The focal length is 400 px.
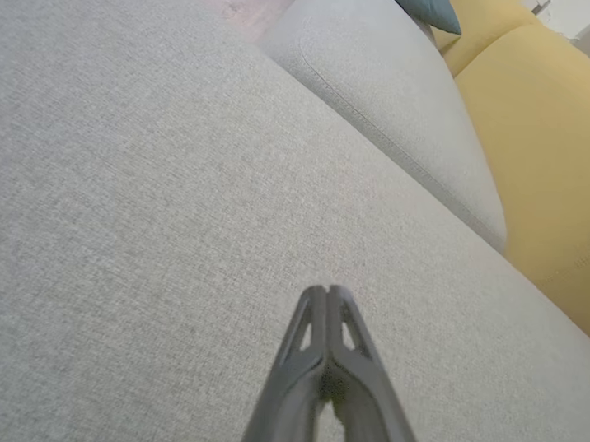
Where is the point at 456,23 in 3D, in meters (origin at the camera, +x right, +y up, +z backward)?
(0.669, 0.817, -1.688)

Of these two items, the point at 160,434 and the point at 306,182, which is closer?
the point at 160,434

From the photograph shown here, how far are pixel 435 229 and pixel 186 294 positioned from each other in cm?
28.7

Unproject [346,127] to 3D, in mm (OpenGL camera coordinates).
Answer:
(55, 100, -439)

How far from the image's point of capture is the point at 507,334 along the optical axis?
353 millimetres

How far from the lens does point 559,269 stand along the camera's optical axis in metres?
0.698

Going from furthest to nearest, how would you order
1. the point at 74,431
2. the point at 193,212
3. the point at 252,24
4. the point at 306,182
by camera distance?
the point at 252,24
the point at 306,182
the point at 193,212
the point at 74,431

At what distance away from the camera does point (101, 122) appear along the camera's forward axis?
220mm

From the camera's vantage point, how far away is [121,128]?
22.5 cm

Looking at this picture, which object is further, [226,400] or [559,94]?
[559,94]

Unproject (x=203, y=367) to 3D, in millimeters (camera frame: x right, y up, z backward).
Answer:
(-40, -64, -172)

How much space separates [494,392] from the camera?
28.5 cm

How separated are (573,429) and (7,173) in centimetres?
45.3

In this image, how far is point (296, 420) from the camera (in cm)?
6.4

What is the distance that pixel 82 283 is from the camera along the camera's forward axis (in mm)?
164

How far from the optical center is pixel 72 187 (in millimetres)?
187

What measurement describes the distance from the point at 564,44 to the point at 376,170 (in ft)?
3.936

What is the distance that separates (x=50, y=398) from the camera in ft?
0.448

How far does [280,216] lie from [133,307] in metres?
0.112

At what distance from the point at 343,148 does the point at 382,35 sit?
2.058 ft

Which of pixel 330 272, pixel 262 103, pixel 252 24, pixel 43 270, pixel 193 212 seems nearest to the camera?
pixel 43 270

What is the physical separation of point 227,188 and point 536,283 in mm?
708

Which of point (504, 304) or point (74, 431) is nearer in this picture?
point (74, 431)
